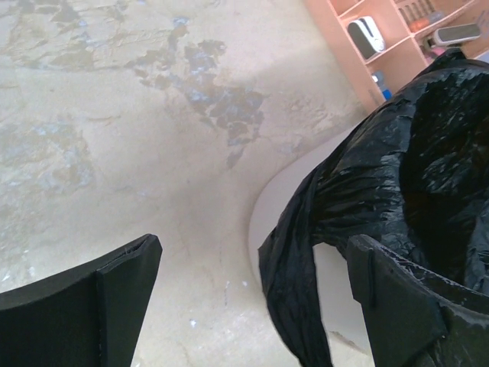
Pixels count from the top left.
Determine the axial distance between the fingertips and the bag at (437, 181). 10.6 centimetres.
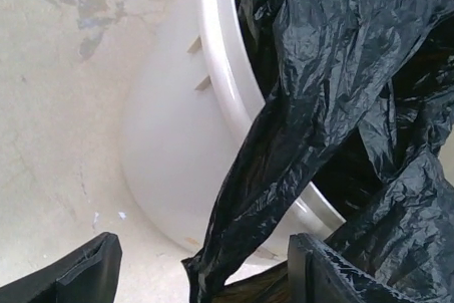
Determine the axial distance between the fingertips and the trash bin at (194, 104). 6.7 centimetres.
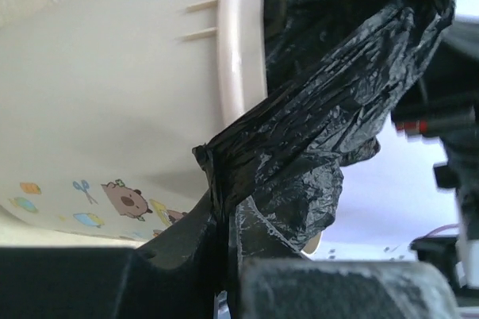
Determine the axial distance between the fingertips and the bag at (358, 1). 6.3 centimetres.
